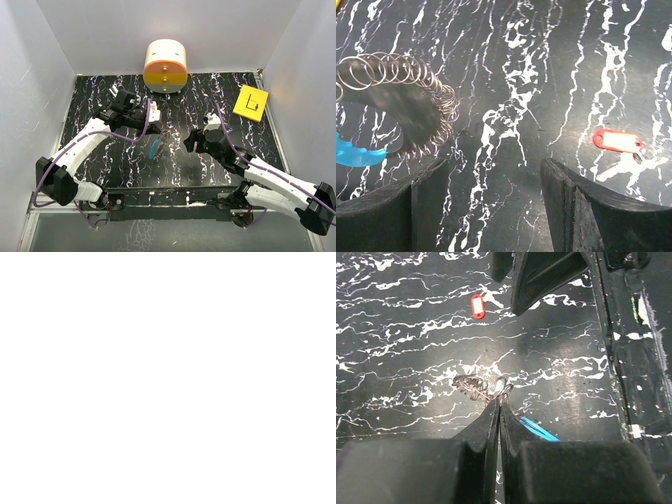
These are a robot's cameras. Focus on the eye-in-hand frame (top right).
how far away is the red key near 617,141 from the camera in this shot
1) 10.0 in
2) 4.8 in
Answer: 1) 10.0 in
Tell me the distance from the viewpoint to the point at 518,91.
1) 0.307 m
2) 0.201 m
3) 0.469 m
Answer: 1) 0.307 m
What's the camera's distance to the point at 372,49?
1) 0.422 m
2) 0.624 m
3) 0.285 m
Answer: 1) 0.422 m
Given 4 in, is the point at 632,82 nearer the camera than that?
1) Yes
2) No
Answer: 2) No
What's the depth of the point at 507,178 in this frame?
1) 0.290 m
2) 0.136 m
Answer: 1) 0.290 m
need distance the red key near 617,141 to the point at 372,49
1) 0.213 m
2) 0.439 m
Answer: 2) 0.439 m
